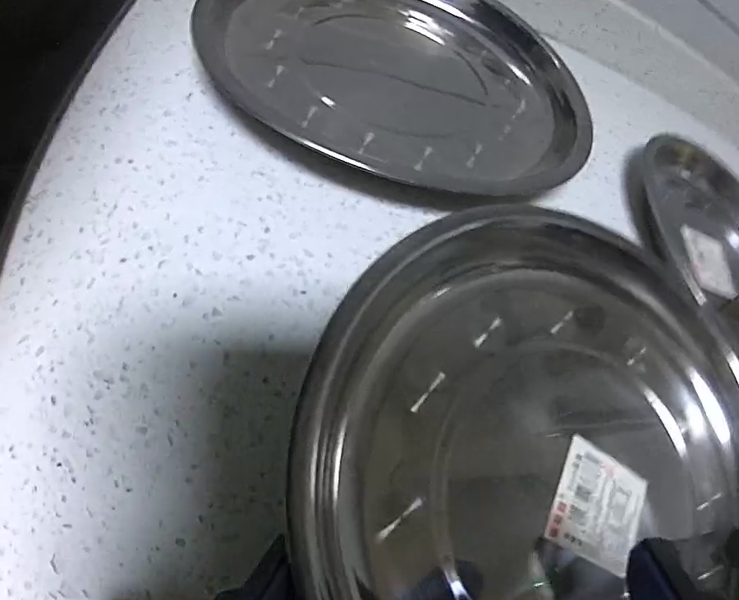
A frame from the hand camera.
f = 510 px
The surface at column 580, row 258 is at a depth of 17.1 cm.
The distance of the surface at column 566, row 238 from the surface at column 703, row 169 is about 18.1 cm.
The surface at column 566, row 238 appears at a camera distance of 16.8 cm.
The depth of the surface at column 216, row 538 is 10.9 cm.
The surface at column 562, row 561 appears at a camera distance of 12.9 cm.
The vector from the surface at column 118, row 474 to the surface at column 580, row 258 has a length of 16.2 cm.
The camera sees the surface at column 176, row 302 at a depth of 13.3 cm.
